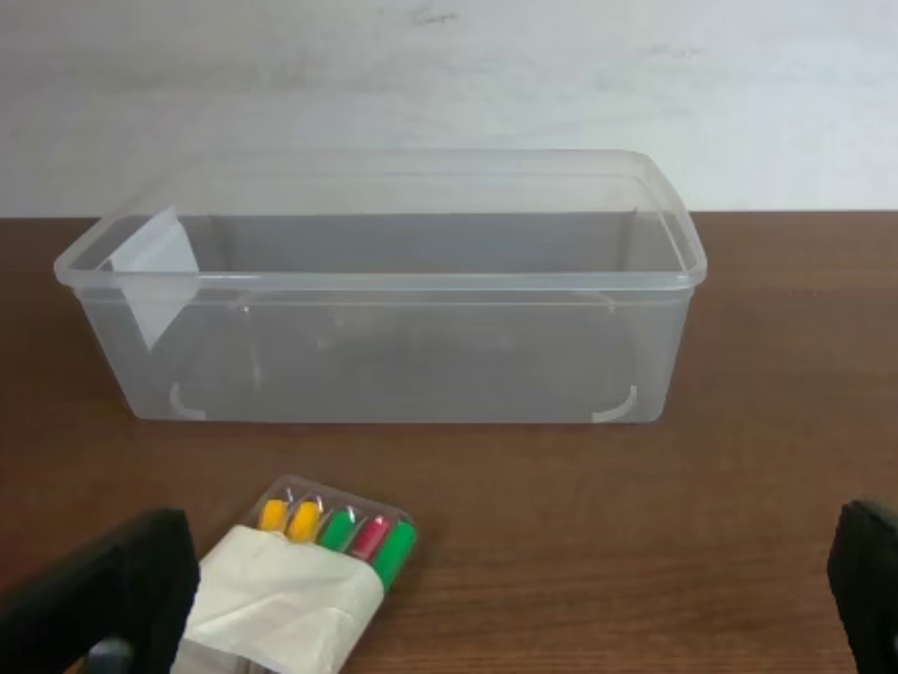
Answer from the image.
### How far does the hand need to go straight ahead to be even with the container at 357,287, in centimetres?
21.6 cm

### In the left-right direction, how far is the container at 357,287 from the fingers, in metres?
Left: 0.075 m

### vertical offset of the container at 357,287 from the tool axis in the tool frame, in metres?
Down: 0.061 m

